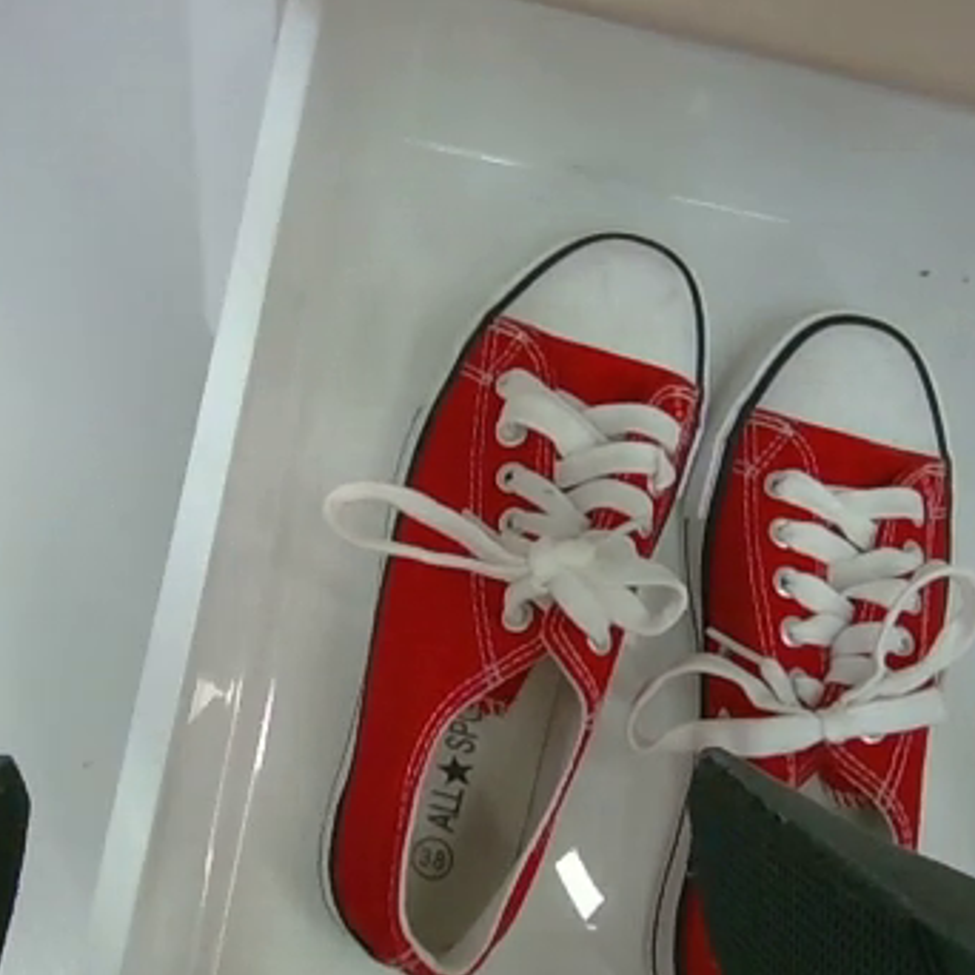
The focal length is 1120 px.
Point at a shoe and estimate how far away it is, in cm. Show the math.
Position in the image: (551, 449)
Opposite edges: (322, 884), (674, 254)
Size in the image = √((674 - 322)² + (884 - 254)²) = 722 px
Physical size ≈ 23.0 cm
Distance from the camera = focal length · physical size / size in the image = 1120 · 23.0 / 722 = 35.7 cm
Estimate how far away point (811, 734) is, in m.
0.32
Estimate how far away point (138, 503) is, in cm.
46.5
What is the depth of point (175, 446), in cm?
47.2
